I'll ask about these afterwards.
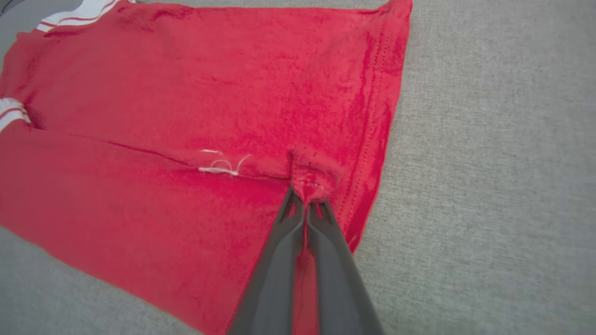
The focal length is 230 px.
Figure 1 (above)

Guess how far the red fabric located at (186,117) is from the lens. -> ~17.0 cm
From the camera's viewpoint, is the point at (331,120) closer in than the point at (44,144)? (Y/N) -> Y
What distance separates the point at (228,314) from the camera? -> ~11.9 cm
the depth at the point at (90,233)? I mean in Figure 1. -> ~14.8 cm
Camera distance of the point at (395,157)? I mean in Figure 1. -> ~13.3 cm
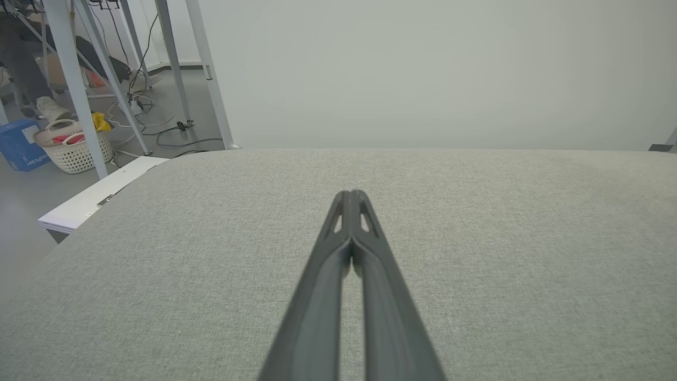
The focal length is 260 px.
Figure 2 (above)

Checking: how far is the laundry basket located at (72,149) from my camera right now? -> ~108.7 cm
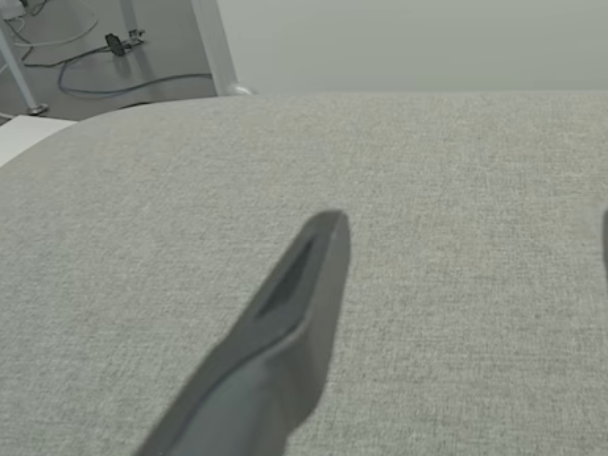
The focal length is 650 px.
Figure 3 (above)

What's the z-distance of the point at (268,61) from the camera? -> ~74.1 cm
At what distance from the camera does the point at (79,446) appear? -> ~25.1 cm
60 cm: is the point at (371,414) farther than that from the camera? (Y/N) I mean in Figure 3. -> N
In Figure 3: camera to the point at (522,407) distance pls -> ~21.5 cm
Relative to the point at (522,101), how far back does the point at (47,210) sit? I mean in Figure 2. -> ~34.9 cm
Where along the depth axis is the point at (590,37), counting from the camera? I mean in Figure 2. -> ~51.2 cm
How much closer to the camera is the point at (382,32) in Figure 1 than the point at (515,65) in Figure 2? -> 41.1 cm
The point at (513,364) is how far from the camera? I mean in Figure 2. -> ~18.5 cm
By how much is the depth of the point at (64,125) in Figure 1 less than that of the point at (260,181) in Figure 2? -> 17.8 cm
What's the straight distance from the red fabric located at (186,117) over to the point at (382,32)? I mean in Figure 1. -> ~15.1 cm
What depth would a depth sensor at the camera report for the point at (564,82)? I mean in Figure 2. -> ~57.3 cm
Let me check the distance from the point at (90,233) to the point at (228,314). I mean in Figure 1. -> ~11.1 cm
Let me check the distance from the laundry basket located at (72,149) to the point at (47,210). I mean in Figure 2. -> ~29.1 cm
